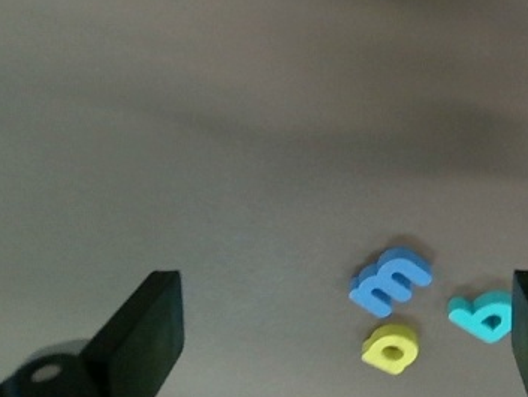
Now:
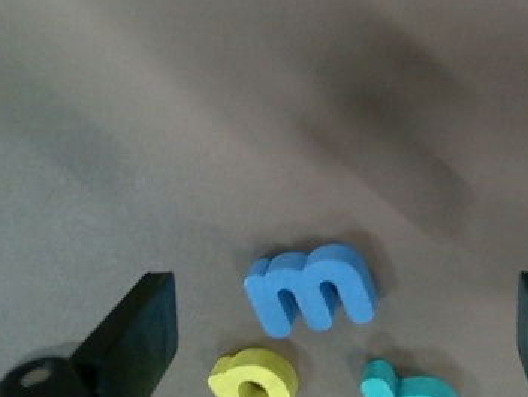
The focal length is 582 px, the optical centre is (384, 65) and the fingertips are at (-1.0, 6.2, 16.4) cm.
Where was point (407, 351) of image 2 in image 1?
[466, 285]
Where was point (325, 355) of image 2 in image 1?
[421, 311]
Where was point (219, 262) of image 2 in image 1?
[330, 292]
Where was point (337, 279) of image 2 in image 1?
[399, 269]
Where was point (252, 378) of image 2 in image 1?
[386, 344]
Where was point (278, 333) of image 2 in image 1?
[385, 313]
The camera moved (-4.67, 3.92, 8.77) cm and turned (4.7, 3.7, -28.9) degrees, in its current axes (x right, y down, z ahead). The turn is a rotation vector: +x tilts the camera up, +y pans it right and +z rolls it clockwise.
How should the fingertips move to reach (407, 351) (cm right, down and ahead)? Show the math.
In image 1: (466, 285)
Lens distortion: small
Corrected for the turn = (466, 285) rotated by (-4.7, -3.7, 28.9) degrees = (299, 343)
Parallax in x = 299 - 407 = -108 px
Pixels from centre = 299 - 384 = -85 px
Depth = (focal length * move right - pixels from centre * move ahead) / parallax = (582 * (-4.67) - (-85) * 8.77) / (-108) = (-2717.94 - (-745.45)) / (-108) = -1972.49 / (-108) = 18.3 cm
Right of the camera = (x - centre x) * depth / focal length = (407 - 384) * 18.3 / 582 = 0.7 cm
Down from the camera = (y - centre y) * depth / focal length = (351 - 65) * 18.3 / 582 = 9.0 cm
From the fingertips = (right, down, depth) - fingertips = (0.7, 9.0, 18.3) - (-1.0, 6.2, 16.4) = (1.7, 2.8, 1.9) cm
Between the fingers? no
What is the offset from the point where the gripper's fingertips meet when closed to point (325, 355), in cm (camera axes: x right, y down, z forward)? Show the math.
In image 1: (421, 311)
Lens distortion: small
Corrected for the turn = (421, 311) rotated by (-4.7, -3.7, 28.9) degrees = (245, 346)
Parallax in x = 245 - 325 = -80 px
Pixels from centre = 245 - 384 = -139 px
Depth = (focal length * move right - pixels from centre * move ahead) / parallax = (582 * (-4.67) - (-139) * 8.77) / (-80) = (-2717.94 - (-1219.03)) / (-80) = -1498.91 / (-80) = 18.7 cm
Right of the camera = (x - centre x) * depth / focal length = (325 - 384) * 18.7 / 582 = -1.9 cm
Down from the camera = (y - centre y) * depth / focal length = (355 - 65) * 18.7 / 582 = 9.3 cm
From the fingertips = (right, down, depth) - fingertips = (-1.9, 9.3, 18.7) - (-1.0, 6.2, 16.4) = (-0.9, 3.1, 2.3) cm
Between the fingers? no
